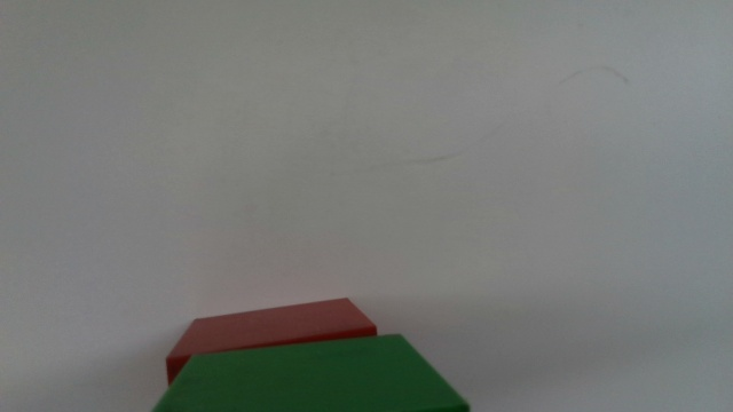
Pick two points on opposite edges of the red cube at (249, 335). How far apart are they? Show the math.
True size ~ 5.4 cm
Endpoints: (169, 355), (358, 309)
Size in pixels = sqrt((358 - 169)**2 + (355 - 309)**2) = 195 px
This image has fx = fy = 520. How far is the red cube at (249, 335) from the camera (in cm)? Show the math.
Distance = focal length * true size / size in pixels = 520 * 5.4 / 195 = 14.4 cm
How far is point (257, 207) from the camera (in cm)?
16.4
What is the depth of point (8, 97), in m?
0.159
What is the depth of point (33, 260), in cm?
16.4
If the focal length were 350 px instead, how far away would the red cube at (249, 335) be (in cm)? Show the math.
Distance = focal length * true size / size in pixels = 350 * 5.4 / 195 = 9.7 cm
